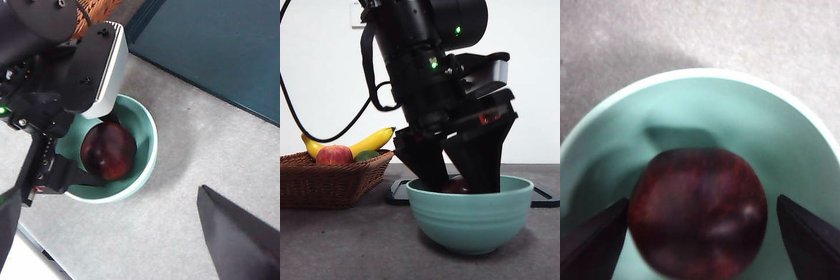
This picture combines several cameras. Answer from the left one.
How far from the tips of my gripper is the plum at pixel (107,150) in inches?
7.5
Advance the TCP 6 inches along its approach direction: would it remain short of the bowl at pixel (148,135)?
Yep.
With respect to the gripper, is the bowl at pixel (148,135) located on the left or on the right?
right
